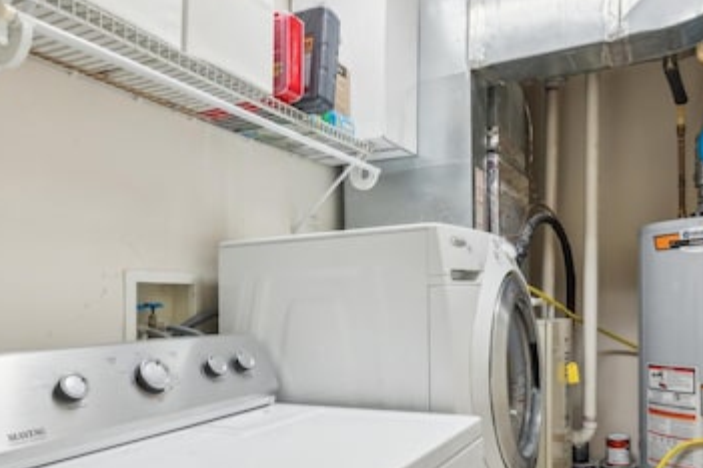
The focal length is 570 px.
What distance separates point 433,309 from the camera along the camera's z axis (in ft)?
4.61

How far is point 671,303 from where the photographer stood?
88.0 inches

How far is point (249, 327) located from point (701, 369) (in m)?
1.75

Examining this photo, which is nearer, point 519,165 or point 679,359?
point 679,359

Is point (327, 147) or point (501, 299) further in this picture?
point (327, 147)

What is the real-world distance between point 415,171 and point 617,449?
160 centimetres

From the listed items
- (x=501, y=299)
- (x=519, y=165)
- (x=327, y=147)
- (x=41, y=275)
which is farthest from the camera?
(x=519, y=165)

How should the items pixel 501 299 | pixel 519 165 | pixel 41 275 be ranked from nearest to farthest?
1. pixel 41 275
2. pixel 501 299
3. pixel 519 165

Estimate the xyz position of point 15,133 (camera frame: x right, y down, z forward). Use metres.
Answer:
(-0.77, -0.23, 1.37)

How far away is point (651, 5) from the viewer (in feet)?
6.65

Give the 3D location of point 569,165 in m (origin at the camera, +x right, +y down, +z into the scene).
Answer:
(1.23, -0.38, 3.17)

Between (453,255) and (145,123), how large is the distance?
0.96 metres

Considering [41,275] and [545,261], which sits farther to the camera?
[545,261]

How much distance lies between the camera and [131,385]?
113cm

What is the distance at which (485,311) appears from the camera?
1.52 m

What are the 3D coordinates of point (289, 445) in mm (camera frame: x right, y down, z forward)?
(-114, 397, 1037)

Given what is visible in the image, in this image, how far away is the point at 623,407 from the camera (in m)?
2.90

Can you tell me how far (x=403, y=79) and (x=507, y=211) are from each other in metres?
0.75

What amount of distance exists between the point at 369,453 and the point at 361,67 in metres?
1.61

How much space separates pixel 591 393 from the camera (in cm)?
261

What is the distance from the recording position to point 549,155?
307cm

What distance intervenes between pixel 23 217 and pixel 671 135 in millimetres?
2937

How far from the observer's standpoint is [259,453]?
3.23ft
